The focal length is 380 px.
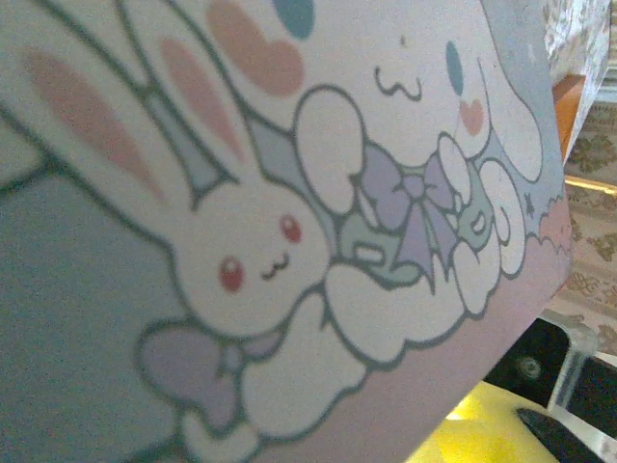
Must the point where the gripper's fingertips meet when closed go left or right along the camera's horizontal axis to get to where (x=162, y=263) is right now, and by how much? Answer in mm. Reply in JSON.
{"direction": "left", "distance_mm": 18}

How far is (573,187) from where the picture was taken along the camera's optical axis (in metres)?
0.637

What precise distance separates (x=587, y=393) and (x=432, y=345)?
4.80 inches

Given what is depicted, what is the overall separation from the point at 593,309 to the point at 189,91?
0.714 meters

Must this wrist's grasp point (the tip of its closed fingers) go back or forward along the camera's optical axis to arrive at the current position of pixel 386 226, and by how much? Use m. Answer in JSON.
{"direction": "back", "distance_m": 0.036}

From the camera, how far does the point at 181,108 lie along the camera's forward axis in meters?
0.042

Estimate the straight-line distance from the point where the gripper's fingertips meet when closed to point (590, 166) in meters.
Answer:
0.727

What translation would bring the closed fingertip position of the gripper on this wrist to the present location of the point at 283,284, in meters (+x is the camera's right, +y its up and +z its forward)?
(-0.005, 0.028, -0.046)

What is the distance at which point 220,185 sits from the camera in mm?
44

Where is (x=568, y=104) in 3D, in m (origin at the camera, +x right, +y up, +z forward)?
(0.297, 0.147, 0.430)

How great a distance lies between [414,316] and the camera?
6.0 centimetres

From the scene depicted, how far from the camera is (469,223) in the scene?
6.9 cm

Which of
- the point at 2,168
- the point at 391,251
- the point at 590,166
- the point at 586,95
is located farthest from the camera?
the point at 590,166

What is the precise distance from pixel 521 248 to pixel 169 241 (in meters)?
0.071

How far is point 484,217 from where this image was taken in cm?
7.2

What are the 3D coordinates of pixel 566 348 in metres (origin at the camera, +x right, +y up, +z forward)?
(0.095, -0.044, 0.139)

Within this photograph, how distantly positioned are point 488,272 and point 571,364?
102 mm

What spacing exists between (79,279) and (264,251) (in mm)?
20

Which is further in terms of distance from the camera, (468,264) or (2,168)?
(468,264)

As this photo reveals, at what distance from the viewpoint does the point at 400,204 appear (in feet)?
0.198

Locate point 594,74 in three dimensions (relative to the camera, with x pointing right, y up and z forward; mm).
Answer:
(409, 228, 538)

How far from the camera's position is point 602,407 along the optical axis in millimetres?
138

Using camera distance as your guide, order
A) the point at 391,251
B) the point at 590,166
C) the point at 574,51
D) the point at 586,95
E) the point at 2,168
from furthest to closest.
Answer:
the point at 590,166 → the point at 586,95 → the point at 574,51 → the point at 391,251 → the point at 2,168

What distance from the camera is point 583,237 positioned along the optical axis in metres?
0.610

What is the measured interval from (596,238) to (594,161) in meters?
0.133

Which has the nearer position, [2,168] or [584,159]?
[2,168]

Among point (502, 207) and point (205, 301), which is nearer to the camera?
point (205, 301)
